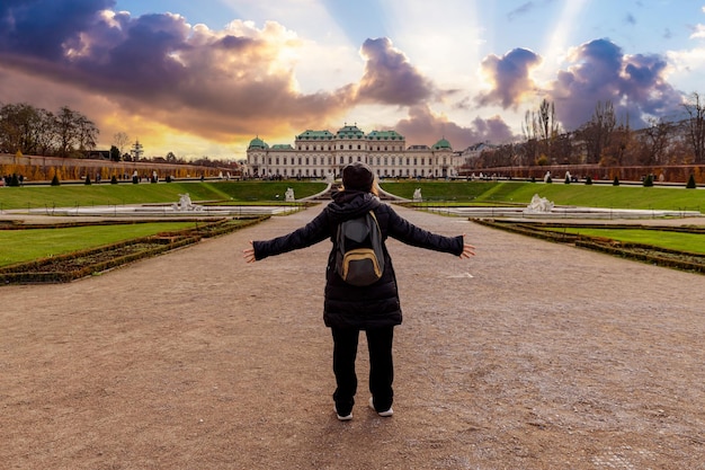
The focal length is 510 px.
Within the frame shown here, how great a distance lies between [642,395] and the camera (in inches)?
201

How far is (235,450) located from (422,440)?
1.50m

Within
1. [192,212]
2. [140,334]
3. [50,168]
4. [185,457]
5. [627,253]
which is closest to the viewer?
[185,457]

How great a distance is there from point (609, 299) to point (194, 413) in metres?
7.92

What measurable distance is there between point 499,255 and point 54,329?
11.9 metres

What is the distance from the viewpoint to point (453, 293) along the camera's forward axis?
10039 millimetres

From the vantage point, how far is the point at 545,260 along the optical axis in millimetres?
14453

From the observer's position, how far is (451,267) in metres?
13.2

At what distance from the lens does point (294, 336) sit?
279 inches

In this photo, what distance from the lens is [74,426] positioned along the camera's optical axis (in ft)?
14.6

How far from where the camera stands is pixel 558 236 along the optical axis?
1989 cm

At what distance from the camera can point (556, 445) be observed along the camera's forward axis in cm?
412

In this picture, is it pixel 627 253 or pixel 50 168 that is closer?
pixel 627 253

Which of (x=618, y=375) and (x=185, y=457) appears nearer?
(x=185, y=457)

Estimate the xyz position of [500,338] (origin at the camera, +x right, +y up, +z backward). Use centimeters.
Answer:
(203, -142, -704)

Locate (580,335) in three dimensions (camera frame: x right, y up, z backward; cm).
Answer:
(319, -140, -720)

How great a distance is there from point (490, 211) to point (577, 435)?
35510 mm

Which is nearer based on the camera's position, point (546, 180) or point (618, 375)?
point (618, 375)

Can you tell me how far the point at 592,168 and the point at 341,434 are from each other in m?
83.8

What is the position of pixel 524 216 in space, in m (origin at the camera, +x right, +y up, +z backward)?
(11.02, 1.16, -33.03)

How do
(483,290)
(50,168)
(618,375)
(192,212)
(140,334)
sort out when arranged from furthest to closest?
1. (50,168)
2. (192,212)
3. (483,290)
4. (140,334)
5. (618,375)

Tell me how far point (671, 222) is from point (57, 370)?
30061 millimetres

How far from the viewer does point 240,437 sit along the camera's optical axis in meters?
4.23
